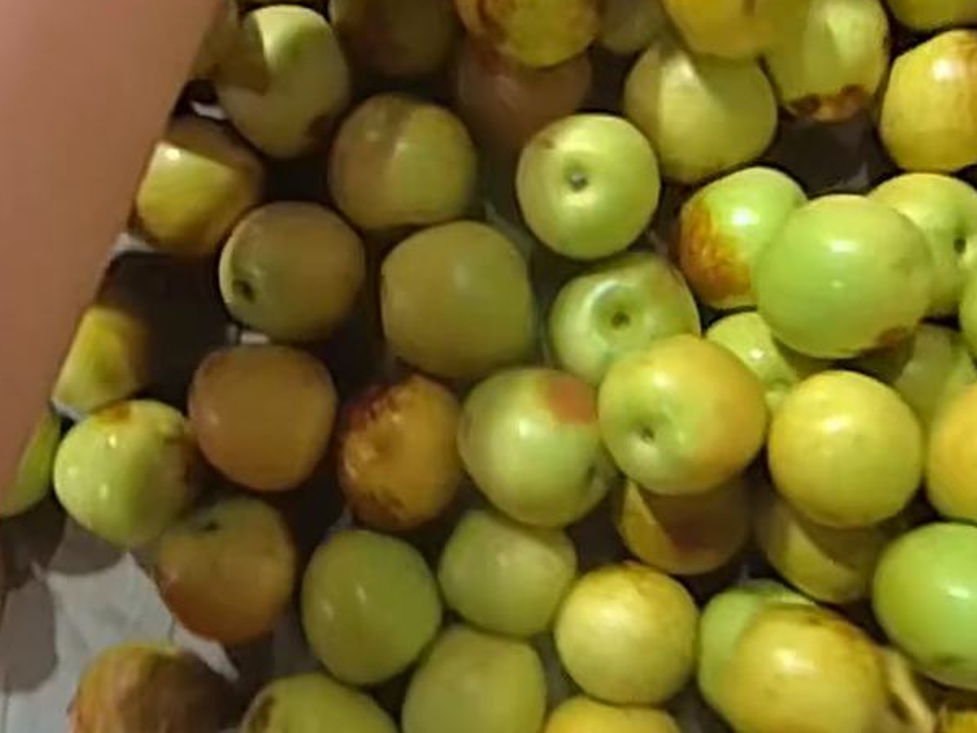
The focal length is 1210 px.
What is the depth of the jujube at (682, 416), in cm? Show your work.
Edge pixels: (598, 416), (767, 416)
Actual span ≈ 4.4 cm
Span in pixels = 767 − 598 = 169 px
Distance = focal length × actual span ÷ span in pixels = 1210 × 4.4 ÷ 169 = 31.5 cm
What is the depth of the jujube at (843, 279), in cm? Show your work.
Edge pixels: (754, 275), (934, 277)
Actual span ≈ 4.7 cm
Span in pixels = √((934 − 754)² + (277 − 275)²) = 180 px
Distance = focal length × actual span ÷ span in pixels = 1210 × 4.7 ÷ 180 = 31.6 cm
